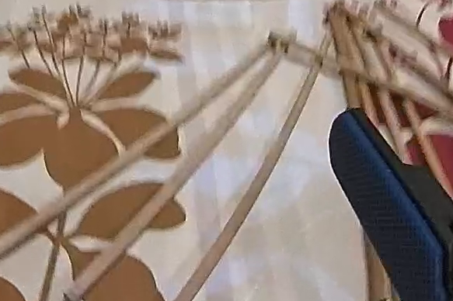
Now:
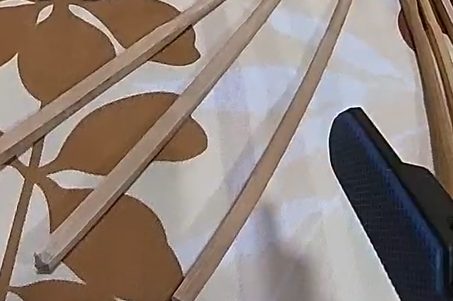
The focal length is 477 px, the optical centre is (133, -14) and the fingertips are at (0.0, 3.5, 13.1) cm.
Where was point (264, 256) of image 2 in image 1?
[225, 294]
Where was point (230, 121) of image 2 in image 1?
[203, 200]
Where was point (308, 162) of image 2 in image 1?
[263, 226]
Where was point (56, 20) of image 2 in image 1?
[72, 125]
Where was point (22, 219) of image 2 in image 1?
[52, 271]
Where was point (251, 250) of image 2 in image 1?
[215, 291]
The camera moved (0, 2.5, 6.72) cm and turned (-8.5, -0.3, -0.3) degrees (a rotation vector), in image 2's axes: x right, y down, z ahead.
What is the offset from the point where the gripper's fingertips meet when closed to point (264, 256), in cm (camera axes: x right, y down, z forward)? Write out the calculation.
In image 1: (225, 294)
Lens distortion: too large to triangulate
Depth by eye ~ 13.4 cm
Right of the camera ~ 4.3 cm
Down from the camera ~ 8.8 cm
From the fingertips = (right, down, depth) - fingertips = (4.3, 8.8, 13.4) - (0.0, 3.5, 13.1) = (4.3, 5.3, 0.3) cm
Is that point where the fingertips would close? no
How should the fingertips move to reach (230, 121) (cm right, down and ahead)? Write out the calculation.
In image 1: (203, 200)
Lens distortion: too large to triangulate
Depth by eye ~ 17.5 cm
Right of the camera ~ 3.7 cm
Down from the camera ~ 5.2 cm
From the fingertips = (right, down, depth) - fingertips = (3.7, 5.2, 17.5) - (0.0, 3.5, 13.1) = (3.7, 1.7, 4.4) cm
Is that point where the fingertips would close? no
